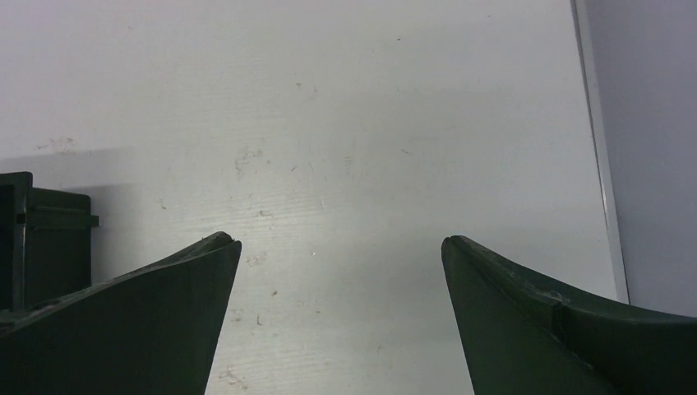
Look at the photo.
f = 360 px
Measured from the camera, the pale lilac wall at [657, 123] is 299 millimetres away.
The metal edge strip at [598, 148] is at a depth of 342 millimetres.
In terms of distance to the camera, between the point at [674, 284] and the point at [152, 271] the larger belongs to the point at [674, 284].
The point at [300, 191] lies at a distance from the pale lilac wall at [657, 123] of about 315 millimetres.
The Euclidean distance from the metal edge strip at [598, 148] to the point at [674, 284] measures 133 millimetres.
